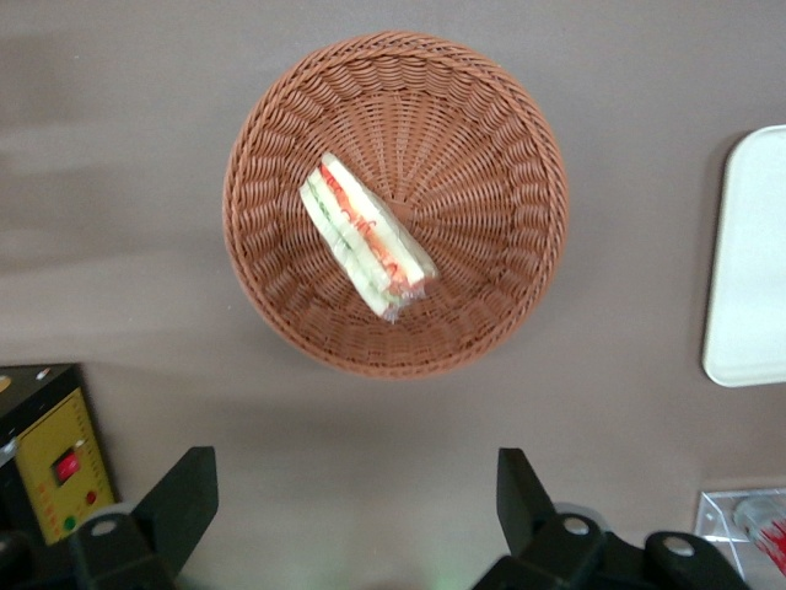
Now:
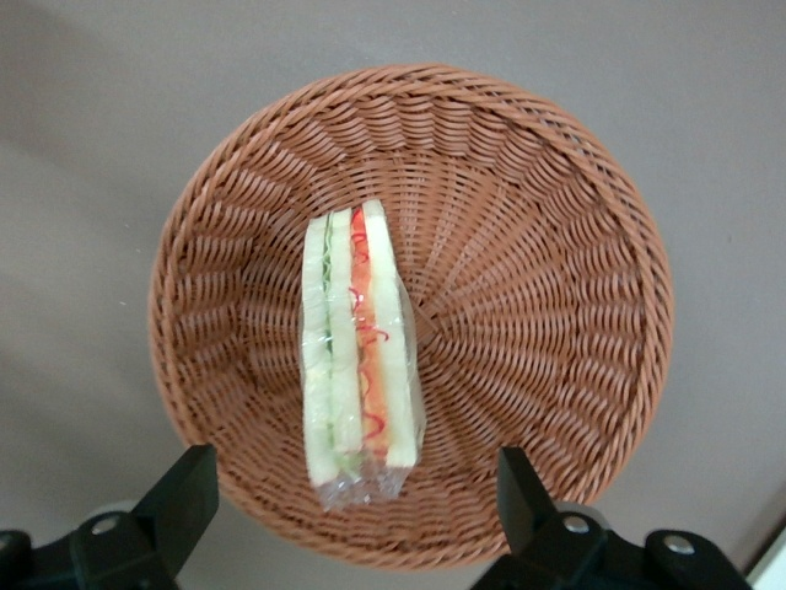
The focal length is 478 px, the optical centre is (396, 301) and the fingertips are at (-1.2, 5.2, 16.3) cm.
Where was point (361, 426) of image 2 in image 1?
[386, 273]
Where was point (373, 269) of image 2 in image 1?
[347, 192]
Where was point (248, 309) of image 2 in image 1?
[299, 264]
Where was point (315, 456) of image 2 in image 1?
[371, 301]
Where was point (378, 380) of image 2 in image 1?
[381, 245]
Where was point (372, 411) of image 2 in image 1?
[387, 262]
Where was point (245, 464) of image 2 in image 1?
[352, 350]
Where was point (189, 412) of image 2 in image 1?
[303, 338]
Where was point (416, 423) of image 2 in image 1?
[417, 257]
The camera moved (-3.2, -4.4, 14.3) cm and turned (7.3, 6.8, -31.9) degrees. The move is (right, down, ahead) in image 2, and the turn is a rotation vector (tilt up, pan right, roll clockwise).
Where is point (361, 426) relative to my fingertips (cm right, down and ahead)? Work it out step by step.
Same point in image 1: (386, 273)
Lens distortion: small
Without the rotation = (386, 273) rotated by (-7.3, -6.8, 31.9) degrees = (332, 314)
Disparity in y = 314 − 426 = -112 px
Pixels from centre = 314 − 301 = 13 px
Depth = (focal length × move down − pixels from centre × move ahead) / disparity = (478 × (-4.4) − 13 × 14.3) / (-112) = (-2103.2 − 185.9) / (-112) = -2289.1 / (-112) = 20.4 cm
Right of the camera = (x − centre x) × depth / focal length = (361 − 396) × 20.4 / 478 = -1.5 cm
Down from the camera = (y − centre y) × depth / focal length = (426 − 301) × 20.4 / 478 = 5.3 cm
From the fingertips = (right, down, depth) − fingertips = (-1.5, 5.3, 20.4) − (-1.2, 5.2, 16.3) = (-0.3, 0.1, 4.1) cm
Between the fingers? no
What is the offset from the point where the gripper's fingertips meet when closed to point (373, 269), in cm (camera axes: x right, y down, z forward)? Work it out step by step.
Same point in image 1: (347, 192)
Lens distortion: small
Without the rotation = (347, 192) rotated by (-7.3, -6.8, 31.9) degrees = (342, 226)
Disparity in y = 226 − 269 = -43 px
Pixels from centre = 226 − 301 = -75 px
Depth = (focal length × move down − pixels from centre × move ahead) / disparity = (478 × (-4.4) − (-75) × 14.3) / (-43) = (-2103.2 − (-1072.5)) / (-43) = -1030.7 / (-43) = 24.0 cm
Right of the camera = (x − centre x) × depth / focal length = (373 − 396) × 24.0 / 478 = -1.2 cm
Down from the camera = (y − centre y) × depth / focal length = (269 − 301) × 24.0 / 478 = -1.6 cm
From the fingertips = (right, down, depth) − fingertips = (-1.2, -1.6, 24.0) − (-1.2, 5.2, 16.3) = (0.0, -6.8, 7.7) cm
Between the fingers? no
